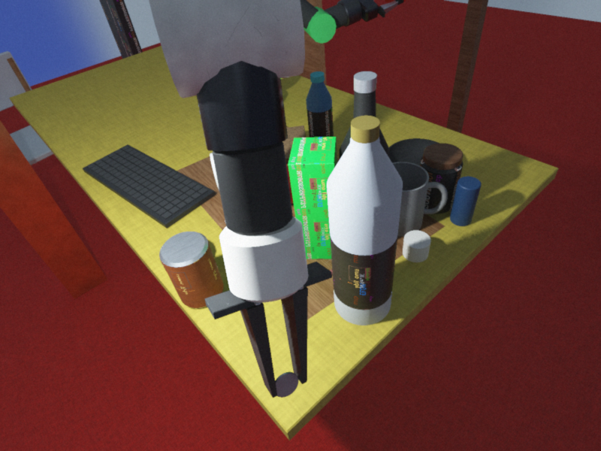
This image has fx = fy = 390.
Say the depth of the can at 191,267. (Unit: cm)
57.3 centimeters

Say the depth of the keyboard at 149,185. (Unit: cm)
88.1 centimeters

Say the depth of the bottle at 319,107. (Unit: cm)
85.4 centimeters

Say the depth of point 191,425. (Unit: cm)
140.8 centimeters

Say the depth of the cylinder at 465,201. (Unit: cm)
67.6 centimeters

